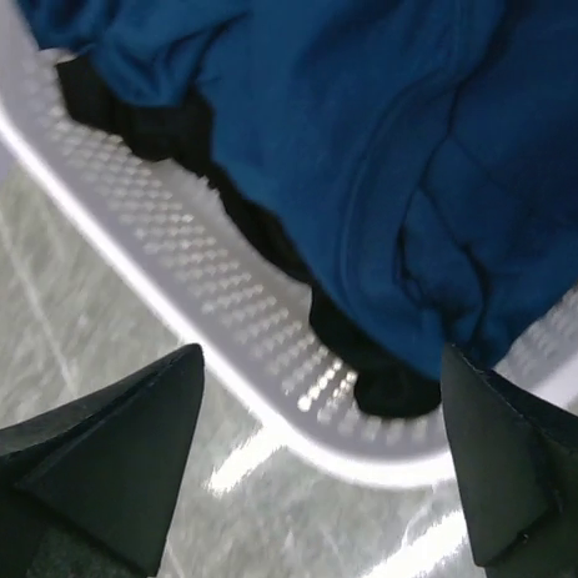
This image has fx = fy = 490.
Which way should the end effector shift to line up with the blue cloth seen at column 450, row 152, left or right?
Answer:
It's right for the blue cloth.
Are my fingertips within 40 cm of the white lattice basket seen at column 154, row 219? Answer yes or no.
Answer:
yes
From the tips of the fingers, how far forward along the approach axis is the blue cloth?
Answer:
About 9.4 cm, forward only.
